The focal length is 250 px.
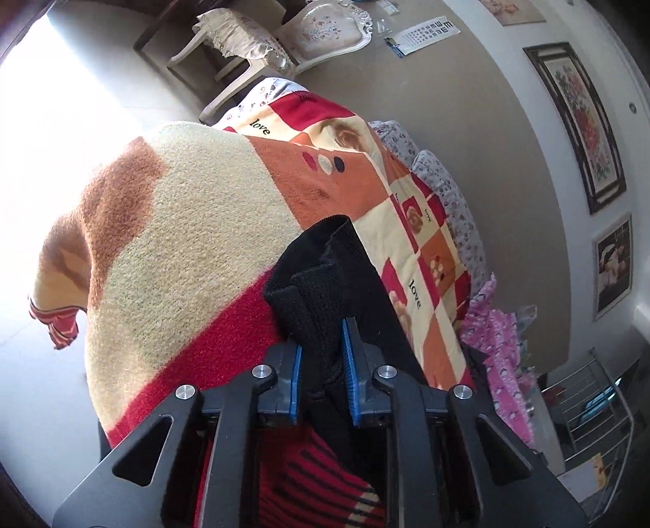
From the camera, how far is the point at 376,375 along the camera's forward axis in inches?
3.05

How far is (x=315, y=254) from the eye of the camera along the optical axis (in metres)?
0.153

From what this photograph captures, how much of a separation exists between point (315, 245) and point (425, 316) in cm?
39.2

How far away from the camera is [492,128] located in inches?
43.47

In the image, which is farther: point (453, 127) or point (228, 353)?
point (453, 127)

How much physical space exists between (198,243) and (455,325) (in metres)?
1.320

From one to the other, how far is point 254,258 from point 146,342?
6.8 cm

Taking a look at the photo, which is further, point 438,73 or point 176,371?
point 438,73

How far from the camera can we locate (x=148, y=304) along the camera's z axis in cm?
7.7

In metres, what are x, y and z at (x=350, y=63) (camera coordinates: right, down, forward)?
(0.183, -1.259, 1.180)

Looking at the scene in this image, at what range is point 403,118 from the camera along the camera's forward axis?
124.7cm

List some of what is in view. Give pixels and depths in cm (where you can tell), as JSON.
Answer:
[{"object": "black pants", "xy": [325, 280], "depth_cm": 13.4}, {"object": "metal rack", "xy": [588, 406]}, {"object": "patchwork blanket", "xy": [195, 228], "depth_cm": 10.2}]

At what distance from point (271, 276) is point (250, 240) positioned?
0.022 m

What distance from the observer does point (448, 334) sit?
539mm

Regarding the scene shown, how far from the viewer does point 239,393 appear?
6.9cm

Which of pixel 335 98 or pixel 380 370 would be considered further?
pixel 335 98

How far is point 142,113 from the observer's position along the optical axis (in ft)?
2.159

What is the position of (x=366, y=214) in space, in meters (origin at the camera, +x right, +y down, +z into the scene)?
(0.073, -0.084, 0.396)
